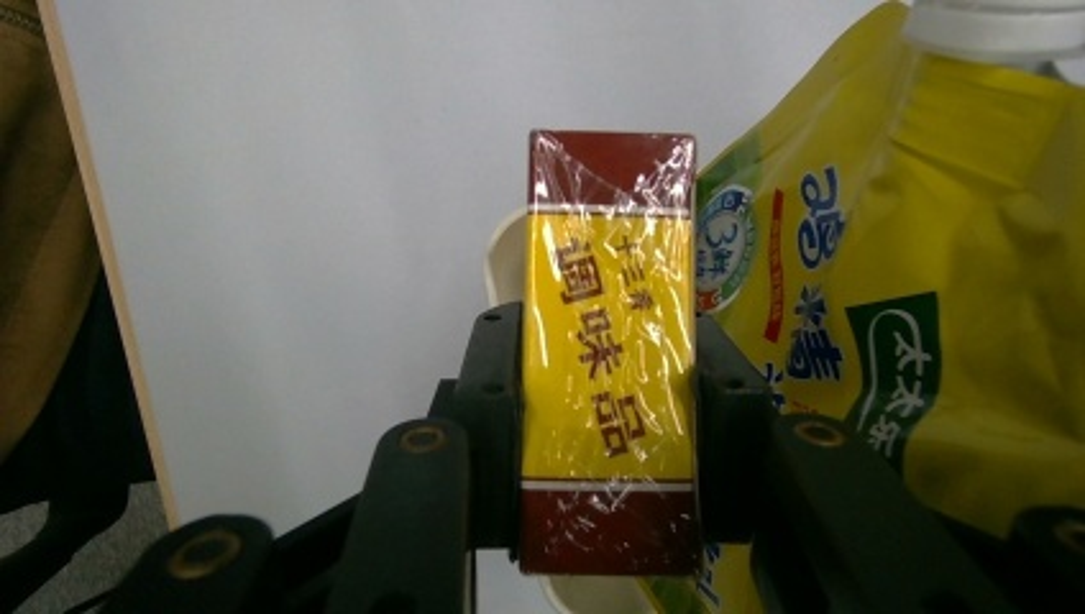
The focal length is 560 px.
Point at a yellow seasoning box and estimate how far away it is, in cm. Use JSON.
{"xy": [607, 518], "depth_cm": 7.8}
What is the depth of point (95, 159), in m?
0.243
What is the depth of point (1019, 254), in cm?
7.3
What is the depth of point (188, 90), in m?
0.248
